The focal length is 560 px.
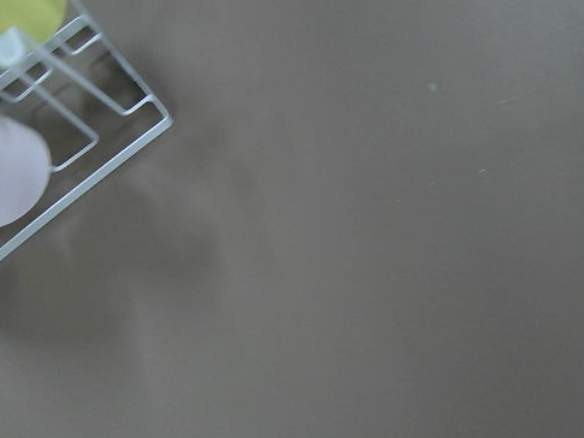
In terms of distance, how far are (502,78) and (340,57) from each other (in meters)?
0.128

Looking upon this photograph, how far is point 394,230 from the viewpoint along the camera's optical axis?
0.406 meters

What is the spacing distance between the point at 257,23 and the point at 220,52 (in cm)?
3.8

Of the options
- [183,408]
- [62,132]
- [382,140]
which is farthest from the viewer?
[62,132]

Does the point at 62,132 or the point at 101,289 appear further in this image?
the point at 62,132

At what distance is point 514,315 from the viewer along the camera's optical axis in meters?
0.381

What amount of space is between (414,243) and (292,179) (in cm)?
10.4

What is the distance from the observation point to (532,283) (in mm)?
384

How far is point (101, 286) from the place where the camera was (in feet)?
1.394

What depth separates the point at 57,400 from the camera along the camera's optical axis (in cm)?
40.5

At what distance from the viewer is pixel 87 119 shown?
47.3cm

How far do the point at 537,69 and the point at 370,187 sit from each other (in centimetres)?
16.0

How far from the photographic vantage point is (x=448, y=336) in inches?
15.15

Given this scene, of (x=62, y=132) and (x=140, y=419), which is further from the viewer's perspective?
(x=62, y=132)

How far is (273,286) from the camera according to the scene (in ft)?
1.340

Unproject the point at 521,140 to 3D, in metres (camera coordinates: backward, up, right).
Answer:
(-0.409, 0.059, 0.172)

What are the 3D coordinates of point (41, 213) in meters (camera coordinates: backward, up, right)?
(-0.454, 0.004, -0.197)

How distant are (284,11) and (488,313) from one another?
28.7 cm

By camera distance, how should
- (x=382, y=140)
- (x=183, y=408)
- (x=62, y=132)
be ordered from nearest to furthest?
(x=183, y=408), (x=382, y=140), (x=62, y=132)

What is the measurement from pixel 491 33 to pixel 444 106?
7.4 centimetres

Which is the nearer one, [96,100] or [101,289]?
[101,289]

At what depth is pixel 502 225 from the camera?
0.396m

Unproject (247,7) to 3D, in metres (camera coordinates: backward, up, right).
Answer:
(-0.465, 0.176, -0.037)
